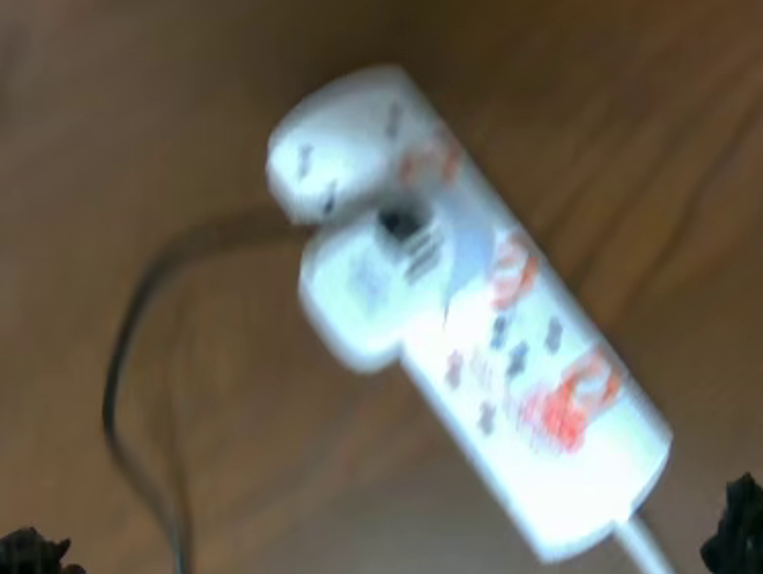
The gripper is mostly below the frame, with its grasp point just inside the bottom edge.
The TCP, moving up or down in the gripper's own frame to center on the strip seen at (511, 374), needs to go 5.3 cm down.
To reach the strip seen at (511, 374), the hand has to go right.
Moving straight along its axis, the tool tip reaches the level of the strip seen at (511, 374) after 15.6 cm.
